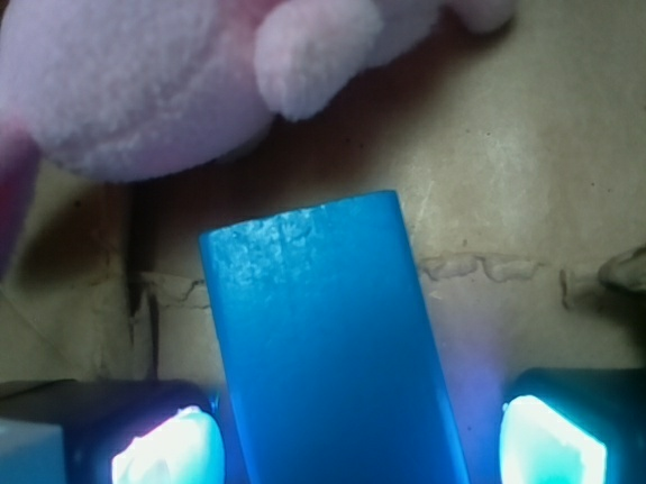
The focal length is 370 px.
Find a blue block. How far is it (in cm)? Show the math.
Pixel: (348, 429)
Edge pixels: (234, 409), (439, 361)
Size in pixels = sqrt((439 - 234)**2 + (409 - 361)**2) = 211 px
Real size ~ 2.8 cm
Distance = focal length * real size / size in pixels = 370 * 2.8 / 211 = 4.9 cm
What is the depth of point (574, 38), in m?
0.07
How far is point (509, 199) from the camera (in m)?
0.07
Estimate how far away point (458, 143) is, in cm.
6.7
